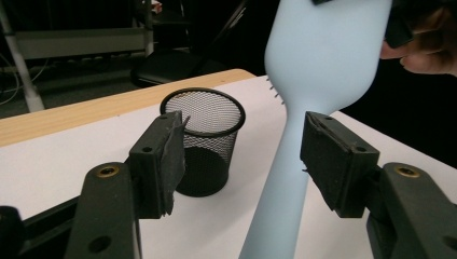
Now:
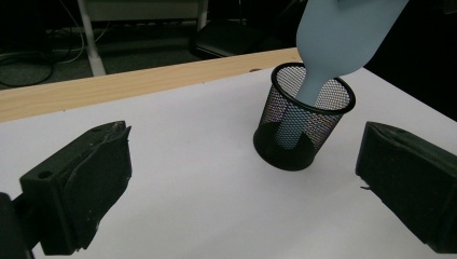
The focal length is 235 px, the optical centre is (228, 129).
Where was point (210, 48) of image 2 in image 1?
[152, 77]
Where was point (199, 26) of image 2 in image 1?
[146, 56]
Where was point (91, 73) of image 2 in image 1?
[27, 112]
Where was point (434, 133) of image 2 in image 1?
hidden
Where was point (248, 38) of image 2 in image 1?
[191, 65]
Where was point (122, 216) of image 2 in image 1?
out of view
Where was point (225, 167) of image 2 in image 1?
hidden
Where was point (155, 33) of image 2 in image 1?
[103, 67]
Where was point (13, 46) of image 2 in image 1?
out of view
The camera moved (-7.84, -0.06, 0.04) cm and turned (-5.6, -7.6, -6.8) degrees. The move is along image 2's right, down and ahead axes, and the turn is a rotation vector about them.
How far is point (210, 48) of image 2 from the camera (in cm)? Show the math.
Match in image 1: (152, 77)
Lens distortion: small
Corrected for the turn = (152, 77) rotated by (5.6, 7.6, 6.8) degrees = (191, 48)
Shift in x = 191 - 210 = -19 px
Pixels from centre = 191 - 228 = -37 px
Depth = (focal length × move right - pixels from centre × move ahead) / shift = (235 × (-7.84) - (-37) × 0.04) / (-19) = (-1842.4 - (-1.48)) / (-19) = -1840.92 / (-19) = 96.9 cm
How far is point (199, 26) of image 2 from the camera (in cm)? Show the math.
Match in image 1: (146, 56)
Lens distortion: small
Corrected for the turn = (146, 56) rotated by (5.6, 7.6, 6.8) degrees = (188, 25)
Shift in x = 188 - 199 = -11 px
Pixels from centre = 188 - 228 = -40 px
Depth = (focal length × move right - pixels from centre × move ahead) / shift = (235 × (-7.84) - (-40) × 0.04) / (-11) = (-1842.4 - (-1.6)) / (-11) = -1840.8 / (-11) = 167.3 cm
